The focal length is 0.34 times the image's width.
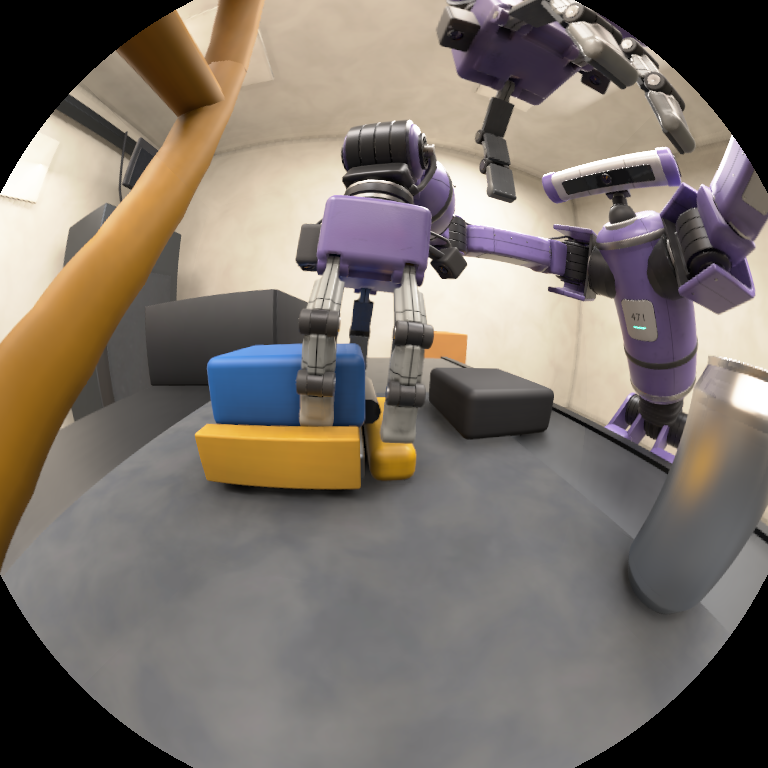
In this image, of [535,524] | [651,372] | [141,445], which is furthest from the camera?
[651,372]

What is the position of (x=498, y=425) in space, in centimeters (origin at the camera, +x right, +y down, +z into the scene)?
(11.9, 4.3, 24.8)

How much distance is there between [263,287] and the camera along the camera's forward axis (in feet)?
7.00

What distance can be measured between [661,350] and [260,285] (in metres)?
2.66

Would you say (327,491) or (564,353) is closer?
(327,491)

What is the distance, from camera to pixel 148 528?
0.09 metres

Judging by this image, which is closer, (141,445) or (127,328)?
(141,445)

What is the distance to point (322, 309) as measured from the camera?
139 millimetres

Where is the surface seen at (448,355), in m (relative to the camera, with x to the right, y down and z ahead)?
(0.461, -0.204, 1.800)

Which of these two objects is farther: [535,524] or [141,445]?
[141,445]

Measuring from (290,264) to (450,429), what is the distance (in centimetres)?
236.9

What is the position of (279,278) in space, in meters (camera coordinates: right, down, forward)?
(-0.973, -0.982, 2.134)

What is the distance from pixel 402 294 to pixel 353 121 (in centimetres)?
284.8

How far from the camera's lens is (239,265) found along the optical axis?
6.703ft

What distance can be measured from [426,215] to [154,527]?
0.28 m

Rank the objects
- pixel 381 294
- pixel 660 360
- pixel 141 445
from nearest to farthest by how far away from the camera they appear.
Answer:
pixel 141 445
pixel 660 360
pixel 381 294

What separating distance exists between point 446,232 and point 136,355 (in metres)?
1.89

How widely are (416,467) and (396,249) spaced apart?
16.6 cm

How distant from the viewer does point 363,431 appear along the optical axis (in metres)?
0.27

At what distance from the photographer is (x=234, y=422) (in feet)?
0.55

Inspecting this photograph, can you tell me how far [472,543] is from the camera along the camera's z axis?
0.12 metres

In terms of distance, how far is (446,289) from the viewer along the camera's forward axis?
2343mm

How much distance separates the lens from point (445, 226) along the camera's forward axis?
1.016 ft
